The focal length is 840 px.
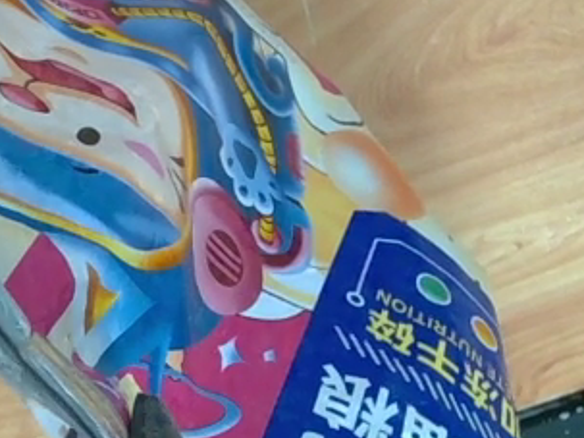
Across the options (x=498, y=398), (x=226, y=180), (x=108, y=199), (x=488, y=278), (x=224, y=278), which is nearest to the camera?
(x=108, y=199)

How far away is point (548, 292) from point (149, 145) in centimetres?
27.9

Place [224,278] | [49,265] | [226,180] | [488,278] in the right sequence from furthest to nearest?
1. [488,278]
2. [226,180]
3. [224,278]
4. [49,265]

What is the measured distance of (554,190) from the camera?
1.332 ft

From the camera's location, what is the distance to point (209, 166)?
206 millimetres

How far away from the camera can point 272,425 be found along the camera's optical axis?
176 mm

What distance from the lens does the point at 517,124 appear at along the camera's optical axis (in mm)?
398

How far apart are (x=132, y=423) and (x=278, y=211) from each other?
113mm

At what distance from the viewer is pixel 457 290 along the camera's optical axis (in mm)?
254

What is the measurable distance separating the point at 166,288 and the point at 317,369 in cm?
4.6

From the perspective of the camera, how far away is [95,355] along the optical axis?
14.5cm

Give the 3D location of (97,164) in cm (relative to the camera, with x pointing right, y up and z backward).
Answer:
(-4.0, 1.1, -16.8)

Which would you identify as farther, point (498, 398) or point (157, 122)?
point (498, 398)

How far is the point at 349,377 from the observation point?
201 millimetres

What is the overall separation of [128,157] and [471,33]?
0.246m

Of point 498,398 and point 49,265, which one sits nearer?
point 49,265

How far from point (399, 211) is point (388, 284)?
3.5cm

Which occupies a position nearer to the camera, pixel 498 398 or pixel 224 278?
pixel 224 278

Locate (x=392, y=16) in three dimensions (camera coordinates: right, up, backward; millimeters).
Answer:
(40, 86, -383)

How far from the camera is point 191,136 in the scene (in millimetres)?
204

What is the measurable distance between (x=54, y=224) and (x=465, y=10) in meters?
0.278

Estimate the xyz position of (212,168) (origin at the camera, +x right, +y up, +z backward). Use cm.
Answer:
(-2.0, 1.2, -20.8)

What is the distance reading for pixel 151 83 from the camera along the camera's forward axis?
0.657 feet
